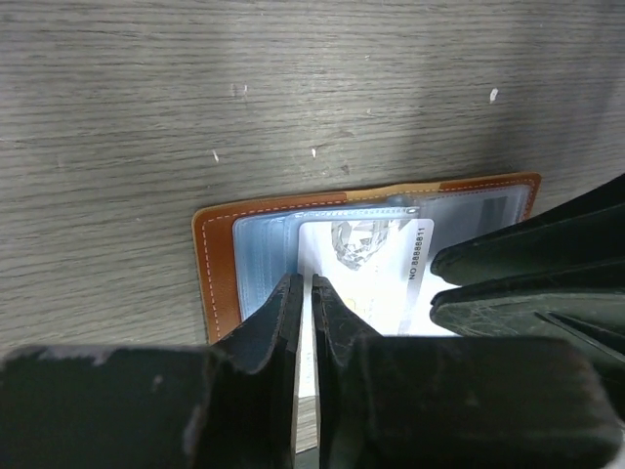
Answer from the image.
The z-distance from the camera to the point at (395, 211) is 157 mm.
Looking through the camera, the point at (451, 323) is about 143 mm away.
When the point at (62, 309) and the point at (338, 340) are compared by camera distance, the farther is the point at (62, 309).
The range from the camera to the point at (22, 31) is 94 mm.
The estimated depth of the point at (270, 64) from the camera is 119 mm.
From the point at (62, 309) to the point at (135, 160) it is 58 mm.
